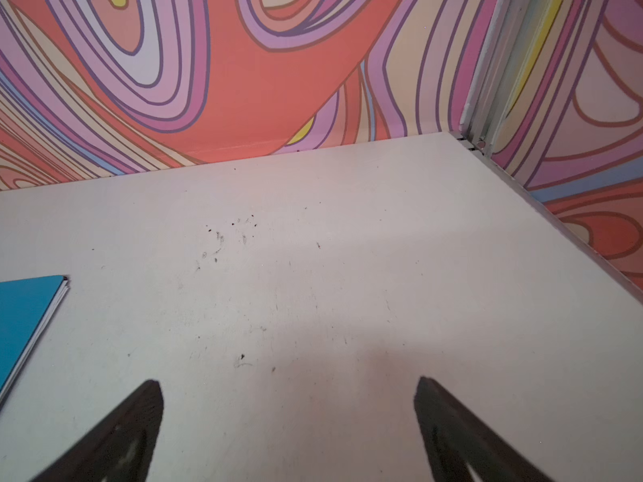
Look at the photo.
(1) Checking: how far is point <322, 427> from my camera right now?
Solution: Maybe 153 millimeters.
(2) From where the camera stands, is point <523, 293> or point <238, 154> closer?
Solution: Point <523, 293> is closest.
(3) Let me know the depth of point <181, 388>.
Solution: Its depth is about 165 millimeters.
(4) Estimate the camera's range to point <102, 375>.
Solution: Roughly 169 millimeters from the viewpoint.
(5) Estimate how far from the lens point <448, 311> is.
Solution: Somewhere near 205 millimeters.
